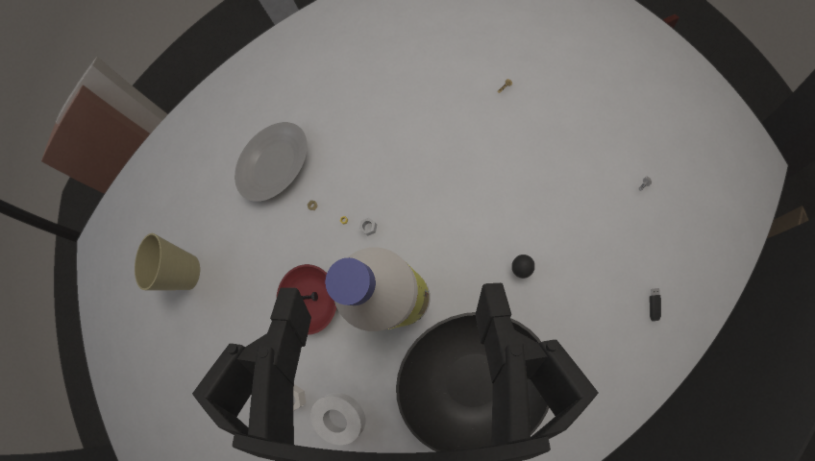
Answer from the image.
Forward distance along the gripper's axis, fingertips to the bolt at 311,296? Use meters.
Approx. 0.139 m
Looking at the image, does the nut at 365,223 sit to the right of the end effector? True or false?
False
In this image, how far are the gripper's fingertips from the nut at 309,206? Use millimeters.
Approx. 307 mm
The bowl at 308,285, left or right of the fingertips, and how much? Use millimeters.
Left by 121 mm
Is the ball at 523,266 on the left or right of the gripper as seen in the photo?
Right
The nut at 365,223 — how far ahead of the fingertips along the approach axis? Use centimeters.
Approx. 21.7 cm
